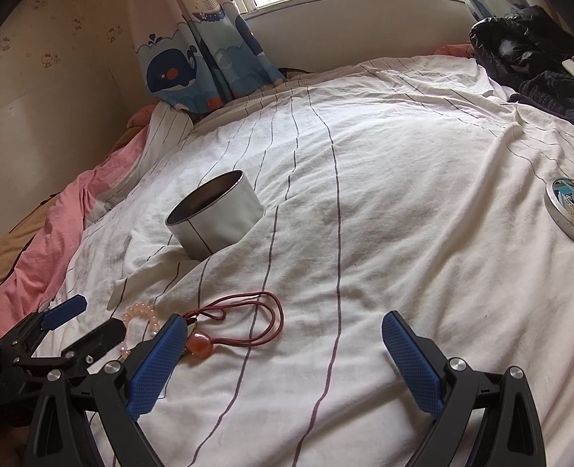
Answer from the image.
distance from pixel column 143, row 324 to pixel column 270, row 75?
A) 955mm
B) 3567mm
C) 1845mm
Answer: A) 955mm
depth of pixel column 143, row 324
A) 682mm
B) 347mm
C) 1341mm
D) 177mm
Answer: D) 177mm
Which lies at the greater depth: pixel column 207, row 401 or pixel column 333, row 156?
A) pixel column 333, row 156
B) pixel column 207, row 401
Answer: A) pixel column 333, row 156
